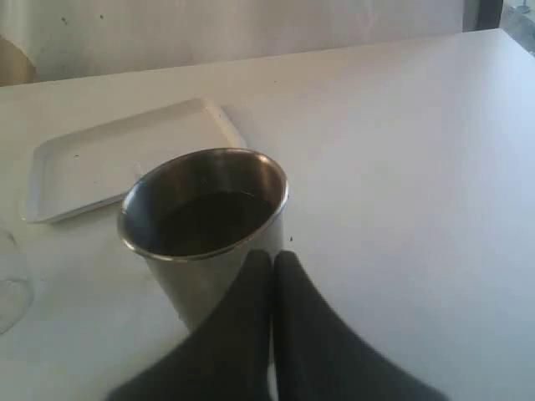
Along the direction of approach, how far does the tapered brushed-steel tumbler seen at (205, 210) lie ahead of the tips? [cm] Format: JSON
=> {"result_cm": 13.9}
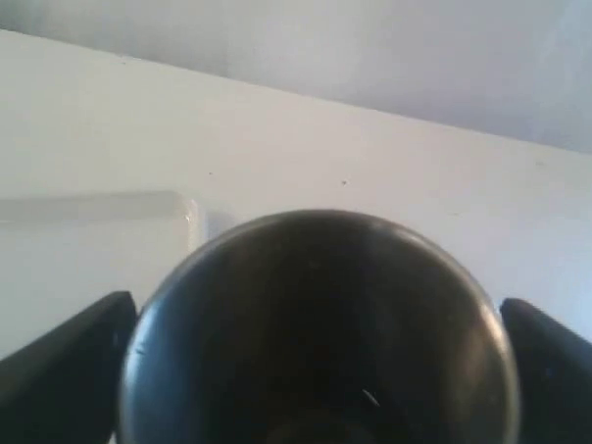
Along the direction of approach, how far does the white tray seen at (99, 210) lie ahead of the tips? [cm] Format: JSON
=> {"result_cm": 19.6}
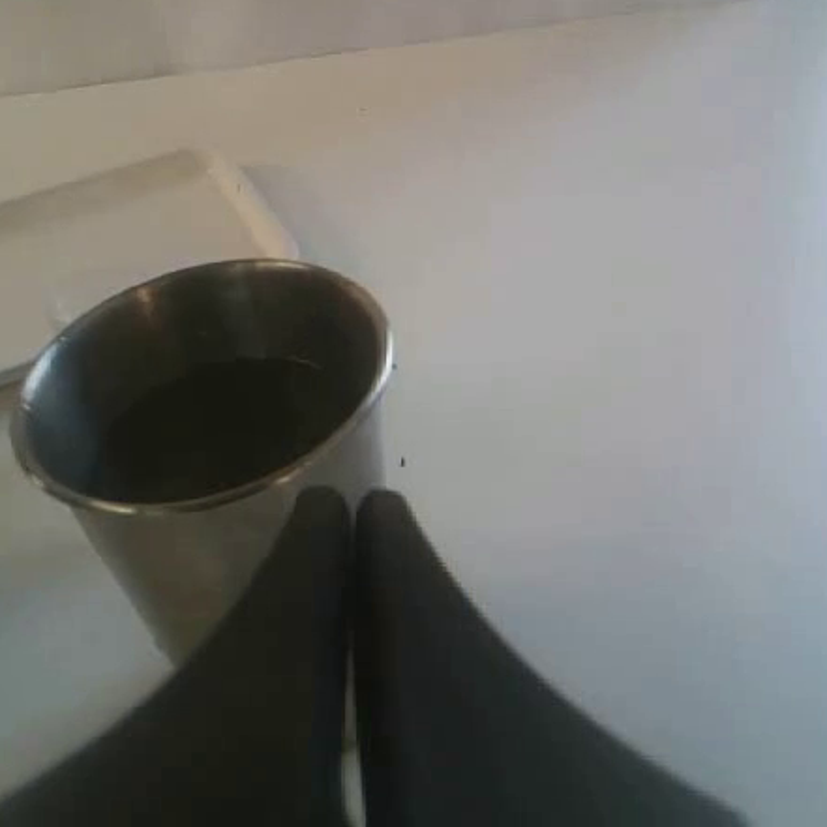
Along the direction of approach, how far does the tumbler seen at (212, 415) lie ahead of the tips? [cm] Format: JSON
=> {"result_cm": 13.7}
